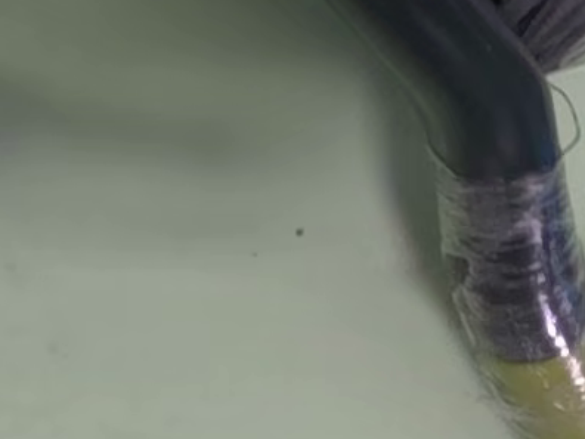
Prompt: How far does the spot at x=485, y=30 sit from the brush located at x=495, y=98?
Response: 0.9 centimetres

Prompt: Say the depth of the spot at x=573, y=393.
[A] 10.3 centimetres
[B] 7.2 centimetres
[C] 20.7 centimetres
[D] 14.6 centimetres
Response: D

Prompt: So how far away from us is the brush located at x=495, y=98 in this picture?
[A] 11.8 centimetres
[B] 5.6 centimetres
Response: A

